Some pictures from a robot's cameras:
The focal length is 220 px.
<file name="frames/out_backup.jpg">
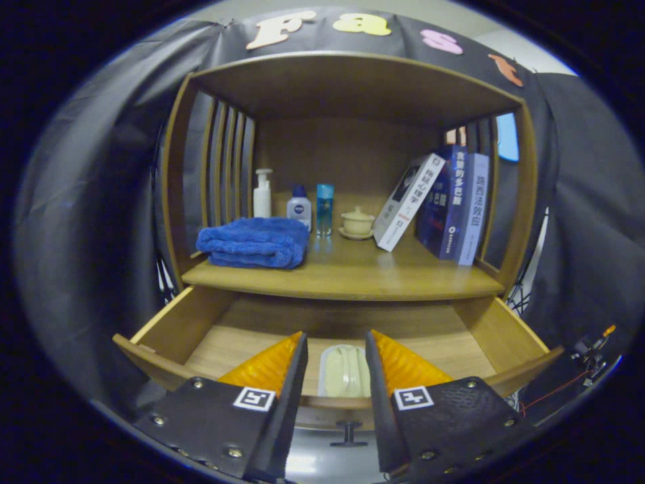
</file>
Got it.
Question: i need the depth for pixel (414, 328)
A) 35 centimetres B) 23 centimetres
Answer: A

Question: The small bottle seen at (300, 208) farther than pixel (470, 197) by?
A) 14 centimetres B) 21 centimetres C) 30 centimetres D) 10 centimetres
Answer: B

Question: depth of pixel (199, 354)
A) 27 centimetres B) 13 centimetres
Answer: A

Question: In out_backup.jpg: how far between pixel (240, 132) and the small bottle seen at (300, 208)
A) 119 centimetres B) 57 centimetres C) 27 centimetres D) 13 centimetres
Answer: C

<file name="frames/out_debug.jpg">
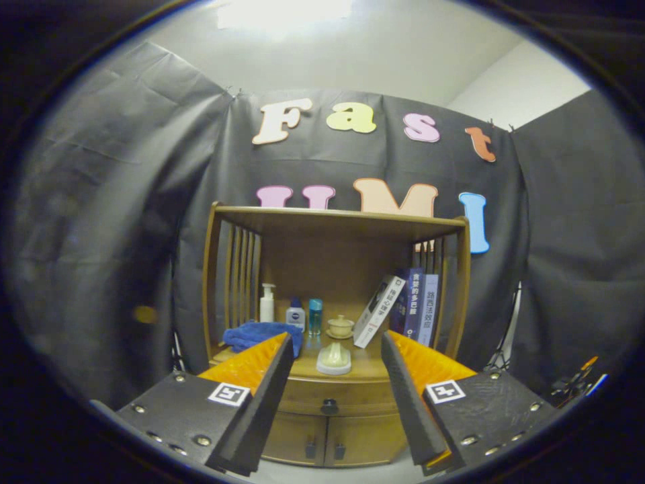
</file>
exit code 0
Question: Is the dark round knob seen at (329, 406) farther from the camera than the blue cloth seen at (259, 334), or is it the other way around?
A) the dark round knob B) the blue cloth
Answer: B

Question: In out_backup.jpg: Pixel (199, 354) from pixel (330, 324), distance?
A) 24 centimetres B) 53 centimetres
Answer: A

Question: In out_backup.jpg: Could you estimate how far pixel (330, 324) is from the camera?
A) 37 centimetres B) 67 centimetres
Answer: A

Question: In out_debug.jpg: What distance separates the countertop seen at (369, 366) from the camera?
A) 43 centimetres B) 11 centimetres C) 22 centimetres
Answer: A

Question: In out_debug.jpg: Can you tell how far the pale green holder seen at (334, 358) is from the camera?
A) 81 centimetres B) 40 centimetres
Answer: B

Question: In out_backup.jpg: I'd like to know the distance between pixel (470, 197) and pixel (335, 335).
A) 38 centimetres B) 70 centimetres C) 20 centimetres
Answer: A

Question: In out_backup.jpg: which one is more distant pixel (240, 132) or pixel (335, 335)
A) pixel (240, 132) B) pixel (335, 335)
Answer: A

